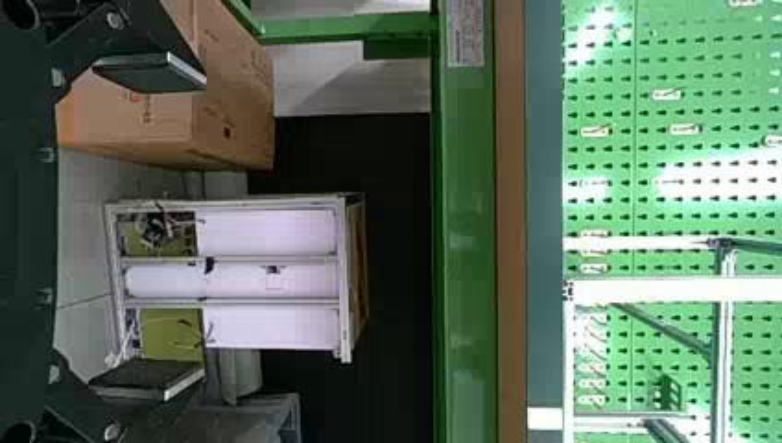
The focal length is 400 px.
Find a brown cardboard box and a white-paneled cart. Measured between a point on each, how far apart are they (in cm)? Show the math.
Brown cardboard box: at (200, 130), depth: about 74.6 cm
White-paneled cart: at (257, 261), depth: about 87.0 cm
Gap across the image: about 26.7 cm
Depth gap = 87.0 - 74.6 = 12.4 cm
Total distance = sqrt(gap across the image^2 + depth gap^2) = sqrt(26.7^2 + 12.4^2) = 29.4 cm
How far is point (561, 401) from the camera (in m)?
0.331
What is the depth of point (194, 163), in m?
0.971
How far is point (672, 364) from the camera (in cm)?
116.9
